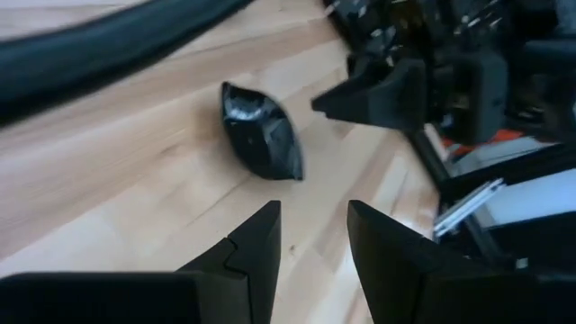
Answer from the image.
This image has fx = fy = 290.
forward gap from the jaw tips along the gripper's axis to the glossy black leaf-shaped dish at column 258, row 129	135 millimetres
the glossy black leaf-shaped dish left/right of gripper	left
